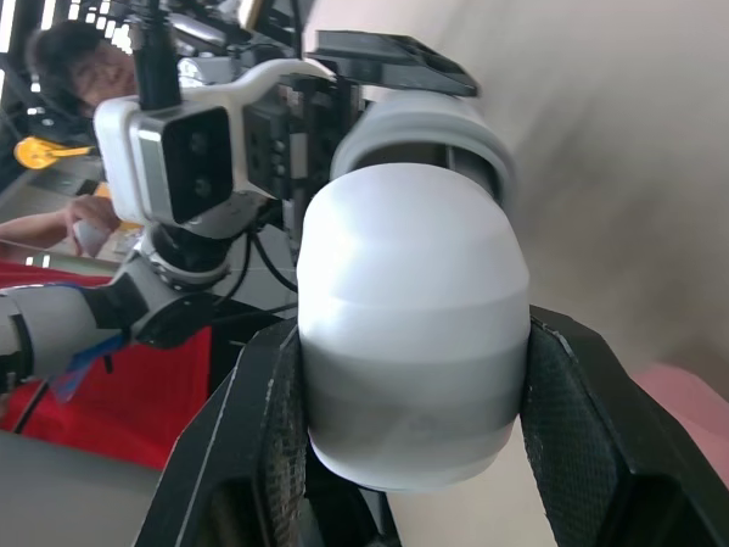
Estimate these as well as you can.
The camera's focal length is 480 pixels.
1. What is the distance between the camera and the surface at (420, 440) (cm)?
8.2 centimetres.
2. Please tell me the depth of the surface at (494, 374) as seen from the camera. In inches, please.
3.1 inches.
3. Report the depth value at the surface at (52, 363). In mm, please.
301 millimetres.
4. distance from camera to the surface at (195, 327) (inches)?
14.5 inches.
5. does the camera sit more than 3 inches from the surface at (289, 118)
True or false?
True.
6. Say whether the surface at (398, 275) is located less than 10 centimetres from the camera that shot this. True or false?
True.
